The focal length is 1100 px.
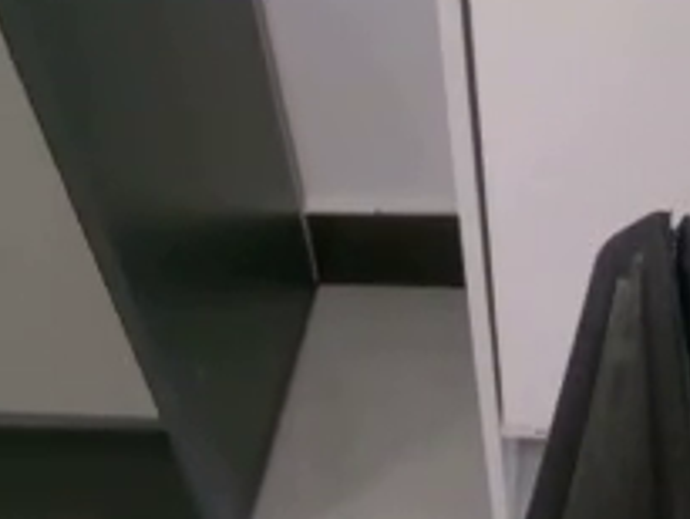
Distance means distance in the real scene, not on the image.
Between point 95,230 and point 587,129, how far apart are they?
0.819 feet

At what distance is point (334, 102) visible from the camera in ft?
2.76

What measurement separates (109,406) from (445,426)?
253mm

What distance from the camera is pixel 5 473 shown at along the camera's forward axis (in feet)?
2.63

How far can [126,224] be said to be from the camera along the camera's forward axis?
59.8 cm

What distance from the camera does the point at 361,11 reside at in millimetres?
788

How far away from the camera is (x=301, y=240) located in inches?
35.61

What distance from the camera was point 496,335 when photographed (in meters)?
0.58

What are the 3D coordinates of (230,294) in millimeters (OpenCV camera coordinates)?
(-70, 23, 744)

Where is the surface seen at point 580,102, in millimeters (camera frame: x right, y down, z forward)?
(103, -69, 474)

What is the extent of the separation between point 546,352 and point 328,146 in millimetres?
344

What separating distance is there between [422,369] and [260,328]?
130 mm

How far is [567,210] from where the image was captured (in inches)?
20.20

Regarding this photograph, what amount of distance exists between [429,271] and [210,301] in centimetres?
25.5

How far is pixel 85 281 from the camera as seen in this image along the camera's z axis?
602 millimetres

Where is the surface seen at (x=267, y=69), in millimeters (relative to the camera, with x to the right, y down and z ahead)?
(-51, -136, 819)

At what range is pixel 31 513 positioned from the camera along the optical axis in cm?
78.3
